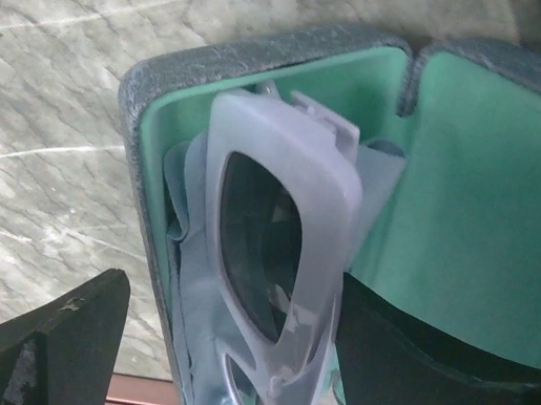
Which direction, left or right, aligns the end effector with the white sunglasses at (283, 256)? right
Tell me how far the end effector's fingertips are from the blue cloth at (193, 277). around 1.0in
